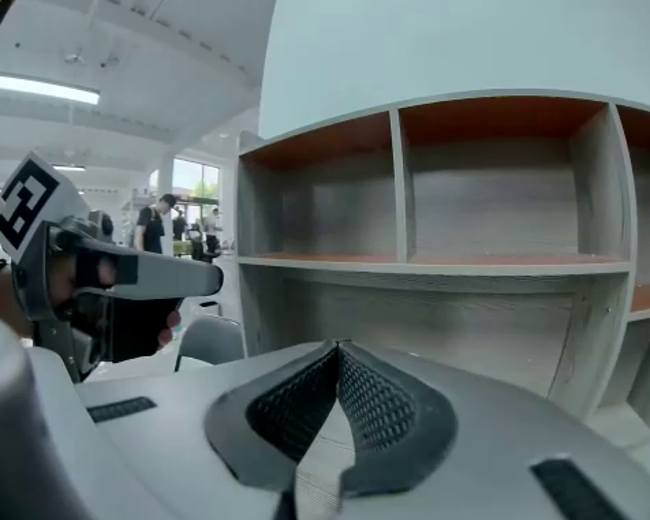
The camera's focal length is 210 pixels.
(1) If you measured straight from point column 403, row 138 to point column 485, row 360 with a ruler, what would you get? Round it. Use a full sentence.
Solution: The real-world distance between point column 403, row 138 and point column 485, row 360 is approximately 41 cm.
(2) Along the viewing direction, how far away is point column 497, row 337? Round it. Use a full sentence.
Solution: Looking through the camera, point column 497, row 337 is about 29 cm away.
(3) Tell me how far into the scene point column 485, row 360 sits, measured from the camera. Round it. Use a full sentence.
Solution: The distance from the camera to point column 485, row 360 is 31 cm.
(4) Which sits in front relative to the camera, point column 403, row 138 or point column 273, row 74? Use a full sentence.
Solution: Of point column 403, row 138 and point column 273, row 74, the shallower in depth is point column 403, row 138.
(5) what is distance of point column 182, row 291 to the camera
Round it. Use a full sentence.
Solution: Relative to the camera, point column 182, row 291 sits at a depth of 14 cm.
(6) Estimate depth: point column 478, row 201. Round it. Use a full sentence.
Solution: The photo places point column 478, row 201 at a depth of 29 cm.
(7) How far would I have to move to get from point column 417, row 340 to point column 497, row 337 in a straight line? Round it. Use a full sentence.
Solution: The direct distance between point column 417, row 340 and point column 497, row 337 works out to 15 cm.
